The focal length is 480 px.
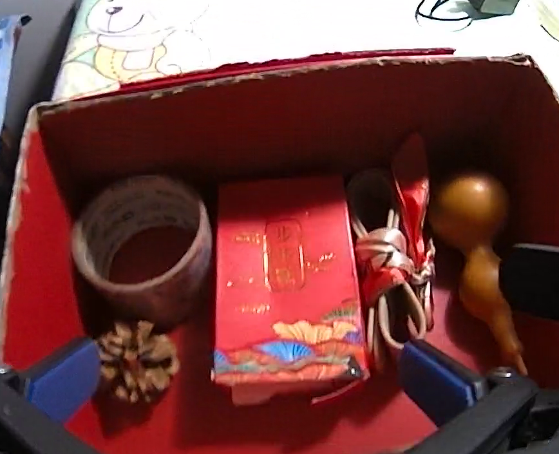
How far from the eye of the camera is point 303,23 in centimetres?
46.7

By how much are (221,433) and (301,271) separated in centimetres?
10.9

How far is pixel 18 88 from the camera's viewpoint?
72.0 centimetres

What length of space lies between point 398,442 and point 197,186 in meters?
0.208

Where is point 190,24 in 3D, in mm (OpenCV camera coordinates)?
(-92, -216, 471)

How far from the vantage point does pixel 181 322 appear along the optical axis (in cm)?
29.9

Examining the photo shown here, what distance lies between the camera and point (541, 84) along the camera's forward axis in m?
0.243

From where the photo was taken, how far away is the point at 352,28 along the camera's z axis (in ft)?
1.521

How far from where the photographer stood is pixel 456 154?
1.058 feet

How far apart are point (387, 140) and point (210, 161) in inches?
4.51

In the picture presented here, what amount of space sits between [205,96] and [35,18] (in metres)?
0.565

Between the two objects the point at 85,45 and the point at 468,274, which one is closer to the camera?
the point at 468,274

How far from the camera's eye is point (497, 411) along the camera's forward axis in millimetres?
80

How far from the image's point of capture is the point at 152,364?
26.7cm

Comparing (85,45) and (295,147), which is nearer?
(295,147)

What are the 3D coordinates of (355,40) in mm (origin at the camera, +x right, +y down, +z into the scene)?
(78, -188, 453)

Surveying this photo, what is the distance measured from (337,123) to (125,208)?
0.493 feet

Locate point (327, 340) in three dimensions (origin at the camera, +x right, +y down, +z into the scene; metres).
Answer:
(0.026, 0.062, 0.254)

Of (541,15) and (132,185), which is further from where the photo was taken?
(541,15)

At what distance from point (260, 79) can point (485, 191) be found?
0.160 meters

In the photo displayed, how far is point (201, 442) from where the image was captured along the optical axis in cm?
26.5
